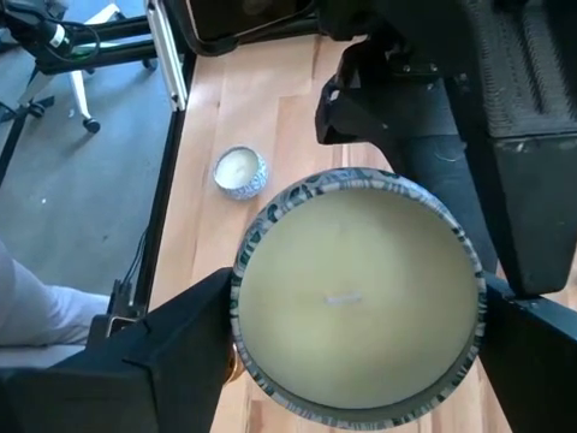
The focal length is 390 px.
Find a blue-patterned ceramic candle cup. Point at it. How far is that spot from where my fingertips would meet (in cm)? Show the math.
Where the fingertips would meet: at (358, 283), depth ≈ 10.9 cm
Blue-patterned ceramic candle cup: at (357, 283), depth ≈ 9.4 cm
Forward = object depth − fingertip depth = 9.4 − 10.9 = -1.5 cm
Right of the fingertips ≈ -0.2 cm
Down from the fingertips ≈ -0.3 cm
Total distance = √(forward² + right² + down²) = √((-1.5)² + (-0.2)² + (-0.3)²) = 1.5 cm
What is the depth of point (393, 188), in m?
0.085
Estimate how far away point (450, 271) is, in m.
0.090
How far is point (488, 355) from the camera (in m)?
0.092
